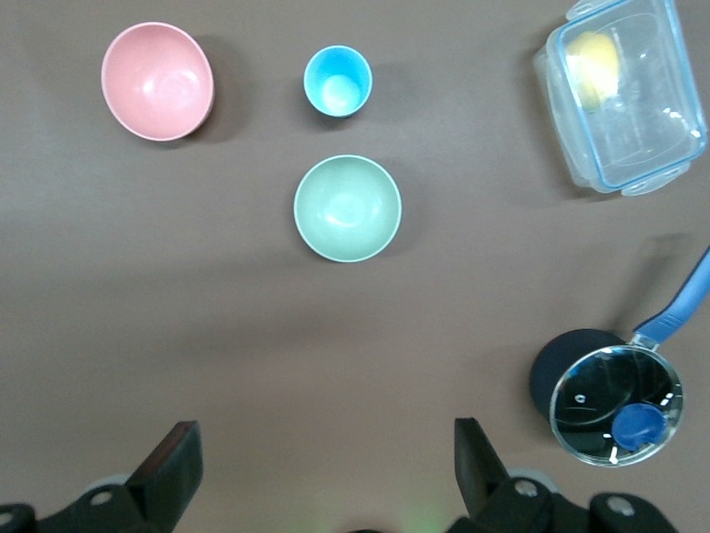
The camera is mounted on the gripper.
Estimate how far from the lens the sage-green bowl seen at (347, 209) is. Measure in centimetres. Along the camera's viewing axis, the sage-green bowl seen at (347, 209) is 57.7 cm out.
what is distance of point (264, 225) to the camera
Measure in centimetres. The camera sees point (264, 225) at a depth of 60.0 cm.
Is point (113, 458) nearer the camera than point (262, 31) is? True or false? False
I'd like to know how much farther point (29, 416) is than point (287, 109) from where the camera is. Measure in centimetres. The front-to-back separation from point (287, 109) back to point (29, 416) is 8.9 cm.
What is the Euclidean distance between the sage-green bowl seen at (347, 209) and point (262, 31) in centimetres? The distance separating the sage-green bowl seen at (347, 209) and point (262, 31) is roughly 25.4 cm.
distance from camera to point (125, 205) in centimetres? Along the camera's viewing axis, point (125, 205) is 59.7 cm out.
